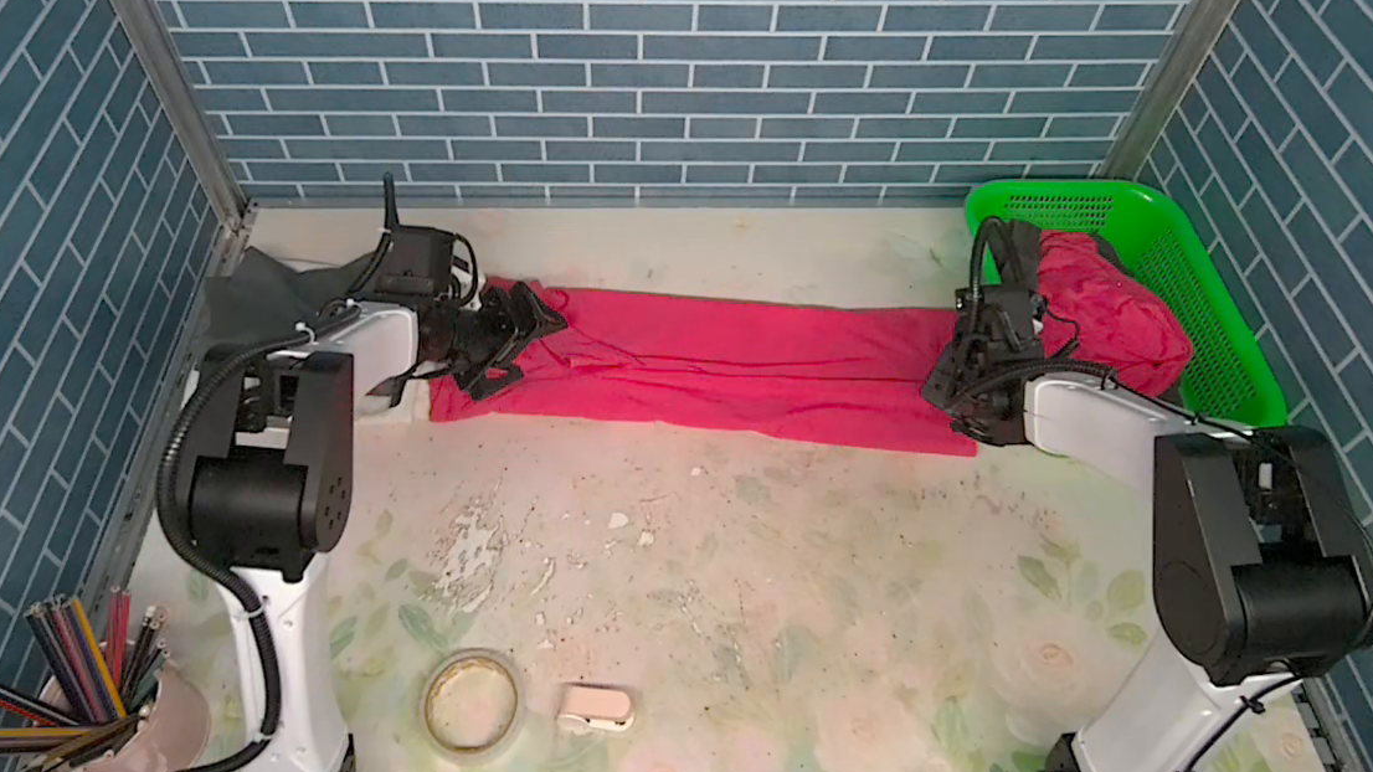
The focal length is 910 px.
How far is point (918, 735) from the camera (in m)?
0.82
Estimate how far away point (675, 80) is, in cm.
111.4
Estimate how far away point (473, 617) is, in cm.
88.3
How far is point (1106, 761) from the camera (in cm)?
63.9
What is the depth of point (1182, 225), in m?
1.10
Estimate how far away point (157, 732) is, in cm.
72.7
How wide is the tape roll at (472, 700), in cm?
8.1
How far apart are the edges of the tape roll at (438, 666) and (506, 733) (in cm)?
8.5
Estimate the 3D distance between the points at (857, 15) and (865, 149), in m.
0.21
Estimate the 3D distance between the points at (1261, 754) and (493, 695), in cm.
68.8
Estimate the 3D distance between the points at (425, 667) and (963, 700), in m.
0.50
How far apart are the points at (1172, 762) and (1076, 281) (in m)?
0.58
